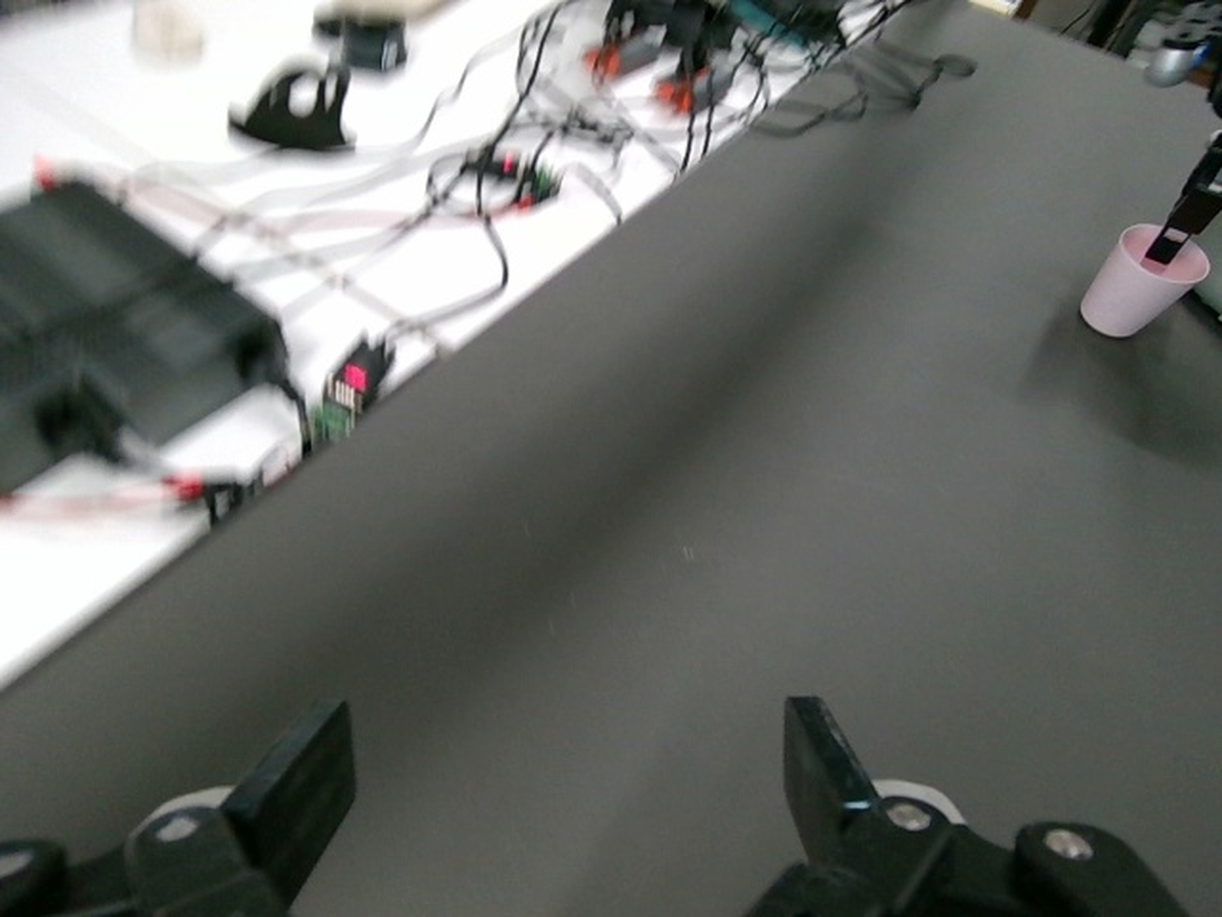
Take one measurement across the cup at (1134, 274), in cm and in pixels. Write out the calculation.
Real size ≈ 7.2 cm
Endpoints: (1114, 249), (1163, 309)
Apparent size = √((1163 - 1114)² + (309 - 249)²) = 77 px
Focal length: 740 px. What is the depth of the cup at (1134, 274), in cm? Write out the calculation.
Distance = focal length · real size / apparent size = 740 · 7.2 / 77 = 69.2 cm
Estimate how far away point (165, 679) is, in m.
0.413
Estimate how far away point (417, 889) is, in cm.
36.8
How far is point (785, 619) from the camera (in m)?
0.484
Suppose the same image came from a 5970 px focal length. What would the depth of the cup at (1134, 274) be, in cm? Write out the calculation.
Distance = focal length · real size / apparent size = 5970 · 7.2 / 77 = 558.2 cm
